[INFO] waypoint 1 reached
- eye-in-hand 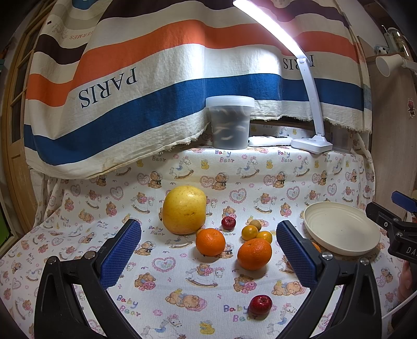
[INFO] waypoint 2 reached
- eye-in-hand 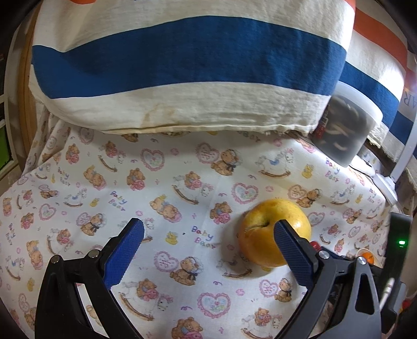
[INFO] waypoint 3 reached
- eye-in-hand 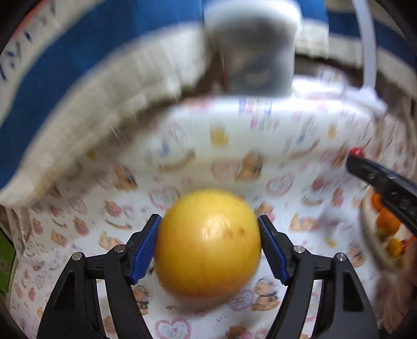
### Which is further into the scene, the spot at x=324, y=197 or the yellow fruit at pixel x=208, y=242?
The spot at x=324, y=197

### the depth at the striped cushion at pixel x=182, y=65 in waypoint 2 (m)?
About 0.109m

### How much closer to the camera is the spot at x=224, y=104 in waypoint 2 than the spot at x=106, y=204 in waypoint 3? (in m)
0.022m

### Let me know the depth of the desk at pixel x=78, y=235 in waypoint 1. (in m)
About 0.254m

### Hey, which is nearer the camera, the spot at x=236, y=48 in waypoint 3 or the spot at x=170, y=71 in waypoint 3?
The spot at x=170, y=71 in waypoint 3

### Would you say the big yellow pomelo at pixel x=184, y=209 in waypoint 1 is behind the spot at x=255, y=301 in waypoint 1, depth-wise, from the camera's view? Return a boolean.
True

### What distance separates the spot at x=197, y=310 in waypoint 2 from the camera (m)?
About 0.120m

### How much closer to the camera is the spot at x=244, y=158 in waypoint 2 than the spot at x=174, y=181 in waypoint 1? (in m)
0.129m

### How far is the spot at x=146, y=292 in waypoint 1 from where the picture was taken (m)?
About 0.153m

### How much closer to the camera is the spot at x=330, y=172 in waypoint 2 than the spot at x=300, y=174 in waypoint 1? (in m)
0.153m

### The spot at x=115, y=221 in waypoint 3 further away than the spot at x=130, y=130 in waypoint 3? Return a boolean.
True

